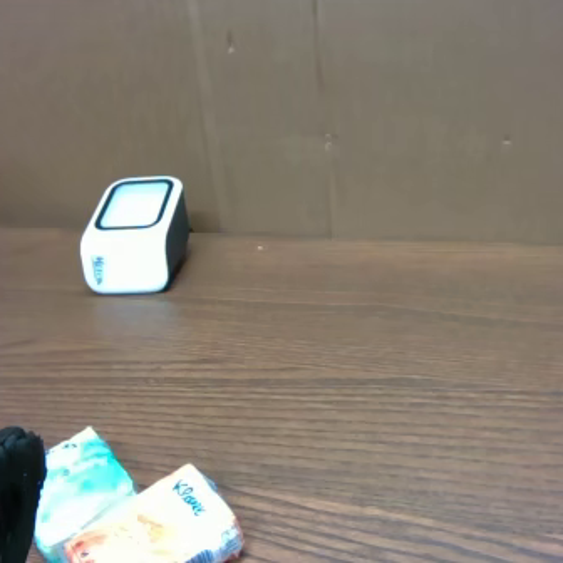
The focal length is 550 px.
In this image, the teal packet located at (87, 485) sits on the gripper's left.
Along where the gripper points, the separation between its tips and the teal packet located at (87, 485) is 0.142 meters.
